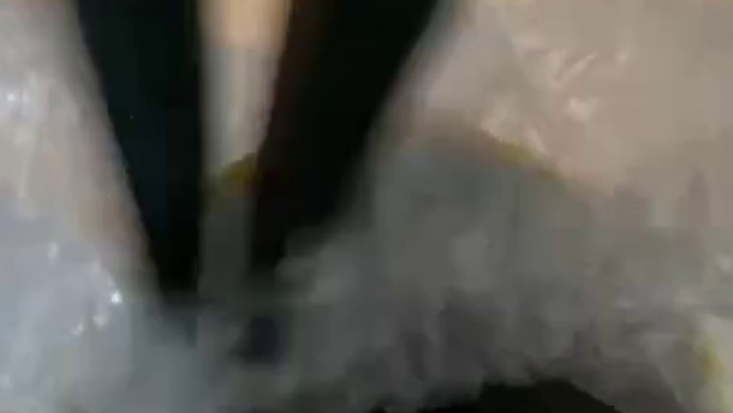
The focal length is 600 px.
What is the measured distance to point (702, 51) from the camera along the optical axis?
20.3 centimetres

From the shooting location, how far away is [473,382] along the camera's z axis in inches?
2.70

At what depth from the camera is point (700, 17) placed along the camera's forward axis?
20.7cm

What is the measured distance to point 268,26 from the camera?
0.201m

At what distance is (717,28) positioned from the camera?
20.6cm
